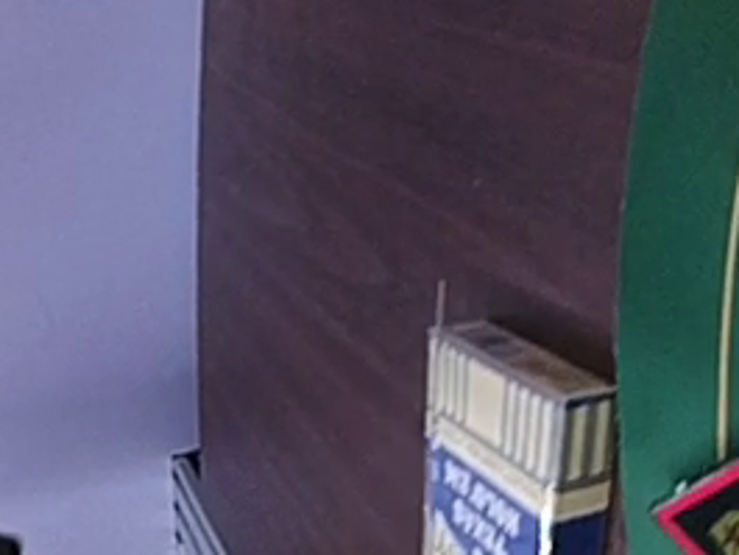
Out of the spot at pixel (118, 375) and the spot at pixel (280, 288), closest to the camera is the spot at pixel (280, 288).
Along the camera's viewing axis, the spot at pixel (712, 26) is 19 centimetres out.
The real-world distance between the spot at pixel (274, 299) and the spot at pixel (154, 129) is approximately 19 centimetres.
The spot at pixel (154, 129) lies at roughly 59 centimetres from the camera.
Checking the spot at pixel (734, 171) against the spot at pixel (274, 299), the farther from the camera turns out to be the spot at pixel (274, 299).
